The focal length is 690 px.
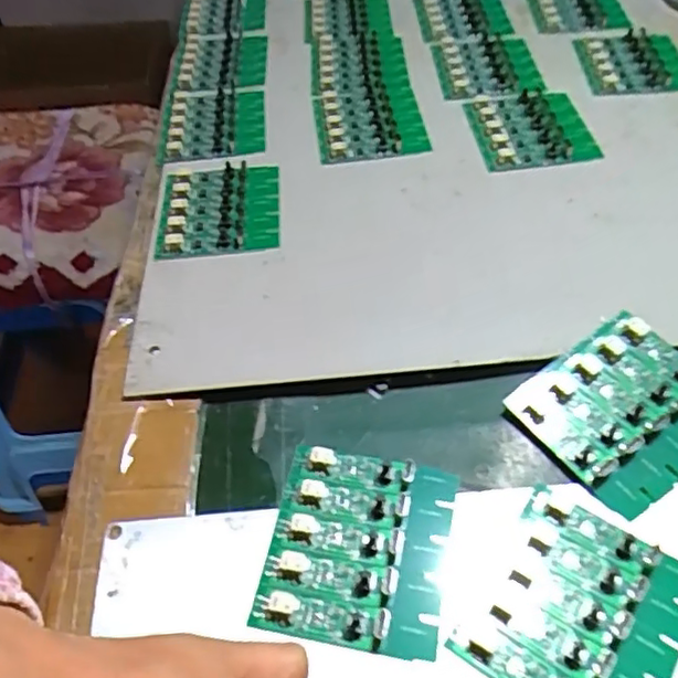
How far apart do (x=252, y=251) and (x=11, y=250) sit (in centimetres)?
45.8

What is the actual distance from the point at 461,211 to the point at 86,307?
19.89 inches

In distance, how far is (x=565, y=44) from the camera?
0.449 m

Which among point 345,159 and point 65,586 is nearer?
point 65,586

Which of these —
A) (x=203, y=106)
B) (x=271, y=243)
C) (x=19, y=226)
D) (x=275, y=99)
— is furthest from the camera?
(x=19, y=226)

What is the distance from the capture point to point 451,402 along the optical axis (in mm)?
277

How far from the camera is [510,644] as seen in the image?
0.216m

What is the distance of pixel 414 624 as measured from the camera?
22.2cm

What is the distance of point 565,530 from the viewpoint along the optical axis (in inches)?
9.39

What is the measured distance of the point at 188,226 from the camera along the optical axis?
0.344 meters

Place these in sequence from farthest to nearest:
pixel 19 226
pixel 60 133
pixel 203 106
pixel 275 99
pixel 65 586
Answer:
pixel 60 133, pixel 19 226, pixel 275 99, pixel 203 106, pixel 65 586

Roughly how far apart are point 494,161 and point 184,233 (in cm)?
16.5

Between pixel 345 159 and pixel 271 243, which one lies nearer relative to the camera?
pixel 271 243

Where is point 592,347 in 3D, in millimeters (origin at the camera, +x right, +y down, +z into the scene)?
(103, 3, 279)

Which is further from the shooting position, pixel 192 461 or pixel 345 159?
pixel 345 159

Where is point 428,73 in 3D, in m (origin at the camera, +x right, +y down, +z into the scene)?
(0.055, -0.164, 0.424)

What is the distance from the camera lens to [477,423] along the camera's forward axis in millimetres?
272

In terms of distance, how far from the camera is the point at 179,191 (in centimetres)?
35.8

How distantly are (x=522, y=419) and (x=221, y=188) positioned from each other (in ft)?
0.638

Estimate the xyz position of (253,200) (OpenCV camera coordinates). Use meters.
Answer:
(-0.044, -0.072, 0.358)

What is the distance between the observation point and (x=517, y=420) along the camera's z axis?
0.876ft

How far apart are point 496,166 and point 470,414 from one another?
15.3cm

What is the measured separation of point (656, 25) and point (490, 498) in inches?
14.44
